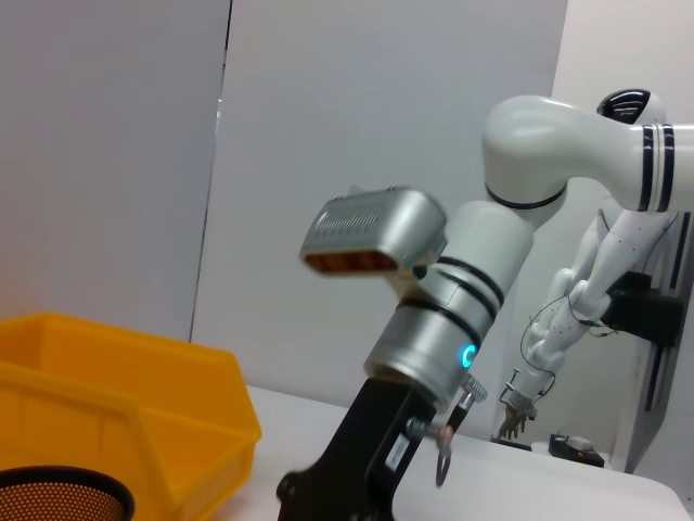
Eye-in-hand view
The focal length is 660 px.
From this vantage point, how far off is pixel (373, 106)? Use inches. I'd estimate 31.4 in.
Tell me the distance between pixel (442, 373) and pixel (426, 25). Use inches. About 19.4 in.
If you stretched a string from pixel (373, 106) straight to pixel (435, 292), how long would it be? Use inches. That's roughly 15.6 in.
